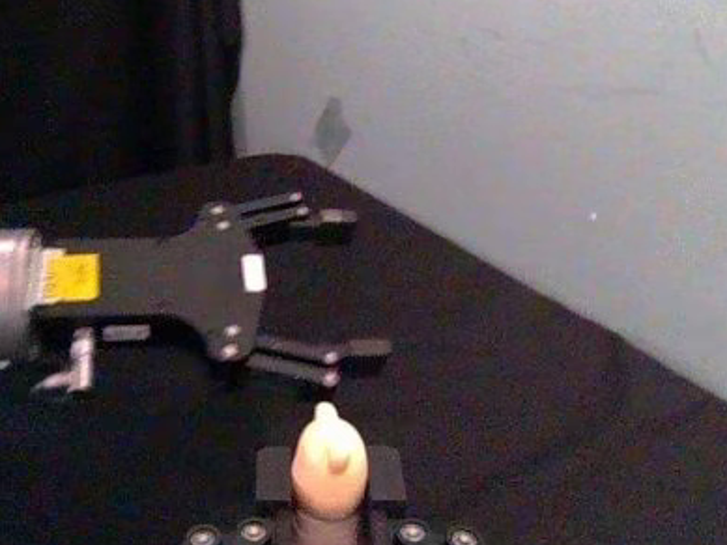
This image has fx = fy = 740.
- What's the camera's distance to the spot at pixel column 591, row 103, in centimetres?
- Approx. 50.7 cm.
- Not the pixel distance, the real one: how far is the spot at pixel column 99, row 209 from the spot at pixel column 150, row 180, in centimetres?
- Approx. 7.6 cm.
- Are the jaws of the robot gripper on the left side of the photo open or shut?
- They are open.
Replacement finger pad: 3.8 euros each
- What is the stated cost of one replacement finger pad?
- One replacement finger pad costs 3.8 euros.
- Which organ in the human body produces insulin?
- Insulin is produced by the pancreas.
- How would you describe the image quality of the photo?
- Grainy and slightly blurred.
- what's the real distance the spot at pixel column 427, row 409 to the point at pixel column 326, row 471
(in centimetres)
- Approx. 32.5 cm.
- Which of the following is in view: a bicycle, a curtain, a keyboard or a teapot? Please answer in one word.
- Curtain
